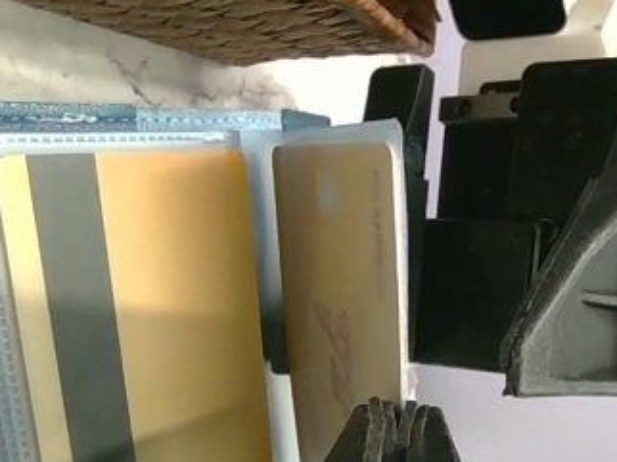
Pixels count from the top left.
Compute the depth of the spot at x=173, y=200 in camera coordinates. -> 16.4 centimeters
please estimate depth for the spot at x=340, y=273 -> 15.8 centimeters
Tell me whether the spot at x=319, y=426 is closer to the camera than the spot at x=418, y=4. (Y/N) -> Y
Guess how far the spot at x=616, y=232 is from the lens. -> 17.9 centimeters
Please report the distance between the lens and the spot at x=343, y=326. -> 15.9 centimeters
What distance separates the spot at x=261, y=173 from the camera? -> 18.1 centimeters
